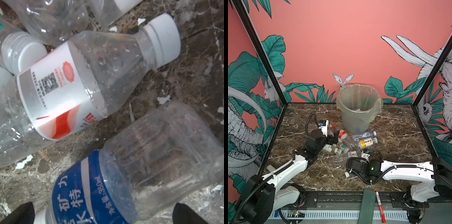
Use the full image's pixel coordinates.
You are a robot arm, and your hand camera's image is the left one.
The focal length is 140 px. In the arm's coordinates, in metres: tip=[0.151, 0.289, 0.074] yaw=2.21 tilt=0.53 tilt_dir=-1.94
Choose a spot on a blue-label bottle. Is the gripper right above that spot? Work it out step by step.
Blue-label bottle: pixel (94, 194)
Going straight down, the gripper lands at: (101, 208)
Gap right in the picture: about -0.005 m
Gap up in the picture: about 0.008 m
Picture right, in the arm's axes = (cos(yaw), sin(yaw)) = (cos(2.21), sin(2.21)) = (-0.597, 0.803)
Picture up, in the arm's axes = (-sin(yaw), cos(yaw)) = (-0.803, -0.597)
Move = gap right * picture right + gap up * picture up = -0.005 * (-0.597, 0.803) + 0.008 * (-0.803, -0.597) = (-0.003, -0.009) m
New position = tip + move = (0.151, 0.289) + (-0.003, -0.009) = (0.148, 0.280) m
Length of the move = sqrt((-0.003)^2 + (-0.009)^2) = 0.009 m
Lined up (within 0.02 m)? 0.009 < 0.02, so yes
